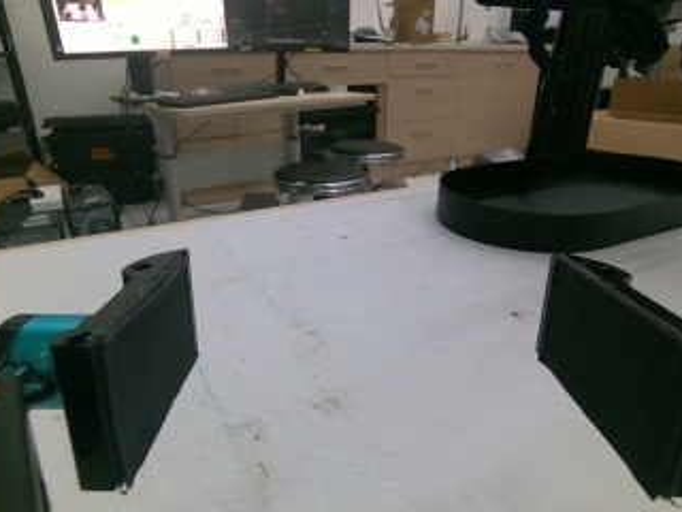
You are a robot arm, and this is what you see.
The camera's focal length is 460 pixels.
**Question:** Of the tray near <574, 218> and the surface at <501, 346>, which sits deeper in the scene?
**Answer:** tray near <574, 218>

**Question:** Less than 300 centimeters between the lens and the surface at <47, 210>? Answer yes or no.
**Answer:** yes

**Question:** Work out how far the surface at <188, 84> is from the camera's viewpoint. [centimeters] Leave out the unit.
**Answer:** 232.0

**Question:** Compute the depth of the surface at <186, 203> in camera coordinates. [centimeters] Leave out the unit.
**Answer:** 237.8

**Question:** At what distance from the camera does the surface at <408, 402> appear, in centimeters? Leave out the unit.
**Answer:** 20.2

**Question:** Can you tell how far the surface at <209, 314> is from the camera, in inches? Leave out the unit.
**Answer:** 10.6

